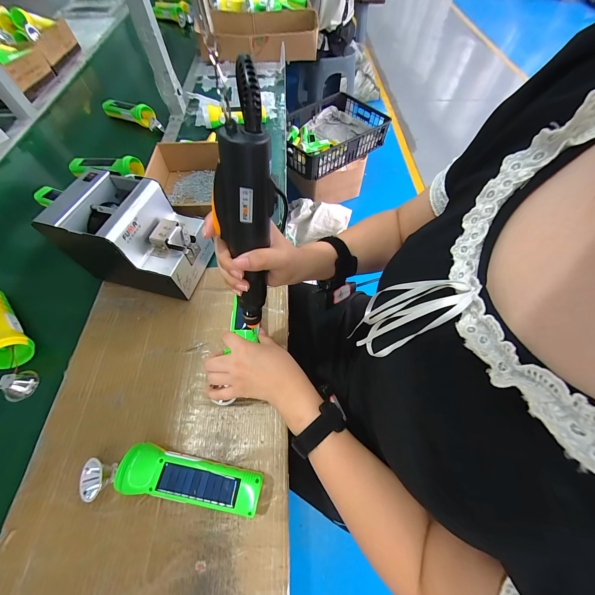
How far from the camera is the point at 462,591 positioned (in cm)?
19.2

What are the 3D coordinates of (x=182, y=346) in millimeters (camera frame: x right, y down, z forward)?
(-186, 80, 410)

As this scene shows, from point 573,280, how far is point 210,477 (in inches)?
14.65

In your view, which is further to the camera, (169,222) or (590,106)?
(169,222)

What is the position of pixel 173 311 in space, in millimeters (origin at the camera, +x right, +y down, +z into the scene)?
(-215, 24, 438)

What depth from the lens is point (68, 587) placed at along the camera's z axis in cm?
27.7

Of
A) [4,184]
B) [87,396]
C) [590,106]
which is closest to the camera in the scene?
[590,106]

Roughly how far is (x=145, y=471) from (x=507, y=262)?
0.41 meters

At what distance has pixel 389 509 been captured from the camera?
0.24 meters

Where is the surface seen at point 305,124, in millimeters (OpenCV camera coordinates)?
(43, -952, 1393)

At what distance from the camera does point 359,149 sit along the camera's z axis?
1.33 metres

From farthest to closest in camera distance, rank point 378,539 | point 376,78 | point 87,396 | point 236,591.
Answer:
point 376,78, point 87,396, point 236,591, point 378,539

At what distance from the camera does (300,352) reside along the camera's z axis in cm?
52.9

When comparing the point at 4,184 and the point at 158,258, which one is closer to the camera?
the point at 158,258

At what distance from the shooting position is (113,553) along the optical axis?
0.949ft

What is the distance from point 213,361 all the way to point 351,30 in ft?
7.02

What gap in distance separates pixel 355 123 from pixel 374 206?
508 mm

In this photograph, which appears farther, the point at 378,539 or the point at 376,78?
the point at 376,78

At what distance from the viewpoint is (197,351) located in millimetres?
407

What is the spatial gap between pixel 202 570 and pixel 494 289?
0.41 m

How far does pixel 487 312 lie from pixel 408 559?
230 millimetres

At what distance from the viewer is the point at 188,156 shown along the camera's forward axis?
582 millimetres

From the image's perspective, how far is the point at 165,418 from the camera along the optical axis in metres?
0.36
